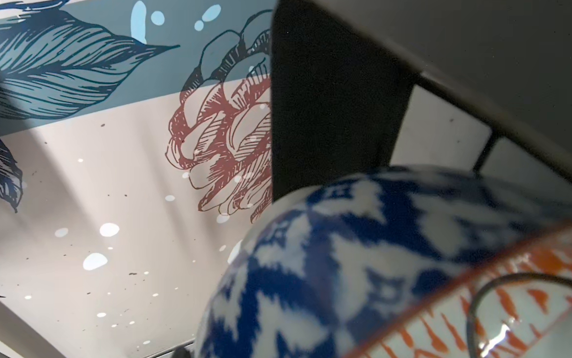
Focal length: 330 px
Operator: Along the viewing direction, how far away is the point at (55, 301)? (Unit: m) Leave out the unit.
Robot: 0.404
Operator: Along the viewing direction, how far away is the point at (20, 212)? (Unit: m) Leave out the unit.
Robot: 0.293
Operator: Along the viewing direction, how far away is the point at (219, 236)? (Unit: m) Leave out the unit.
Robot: 0.453
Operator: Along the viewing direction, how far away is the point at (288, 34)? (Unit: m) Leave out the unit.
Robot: 0.084
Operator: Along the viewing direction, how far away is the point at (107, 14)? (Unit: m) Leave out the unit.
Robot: 0.217
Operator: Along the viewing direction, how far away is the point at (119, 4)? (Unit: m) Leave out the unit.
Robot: 0.216
